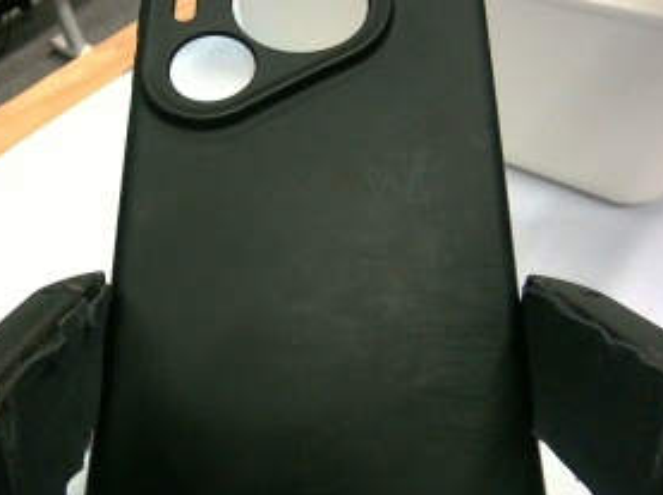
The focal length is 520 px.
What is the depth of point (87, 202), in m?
0.31
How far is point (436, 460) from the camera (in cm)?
8.0
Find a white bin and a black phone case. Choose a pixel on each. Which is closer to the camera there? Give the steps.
White bin: at (623, 72), depth: about 21.0 cm
Black phone case: at (314, 443), depth: about 8.0 cm
Comparison: 8.0 < 21.0
Closer: black phone case
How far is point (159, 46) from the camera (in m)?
0.10
